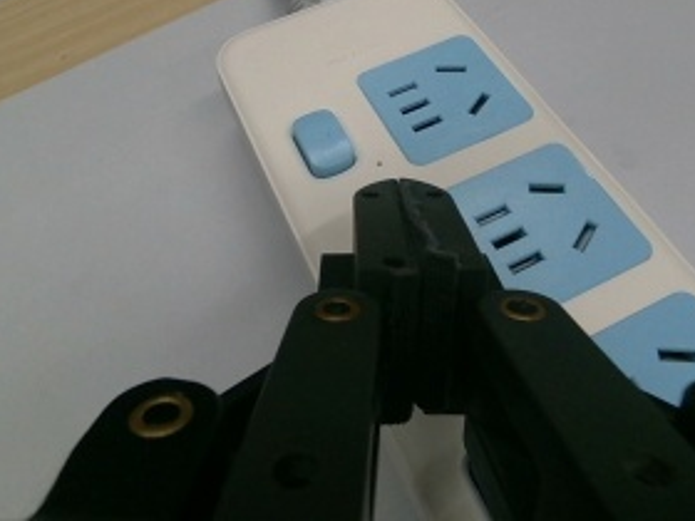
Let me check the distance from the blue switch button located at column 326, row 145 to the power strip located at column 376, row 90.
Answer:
0.022 m
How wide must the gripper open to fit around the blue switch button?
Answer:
0.011 m
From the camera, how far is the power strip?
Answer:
0.140 m
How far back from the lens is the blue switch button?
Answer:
0.130 m
